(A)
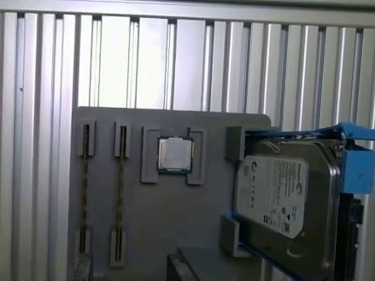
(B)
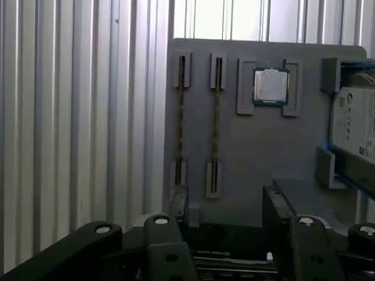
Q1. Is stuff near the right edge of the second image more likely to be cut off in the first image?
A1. No

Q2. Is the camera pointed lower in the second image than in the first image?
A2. Yes

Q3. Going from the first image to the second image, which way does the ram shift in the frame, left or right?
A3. Right

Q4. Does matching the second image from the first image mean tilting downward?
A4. Yes

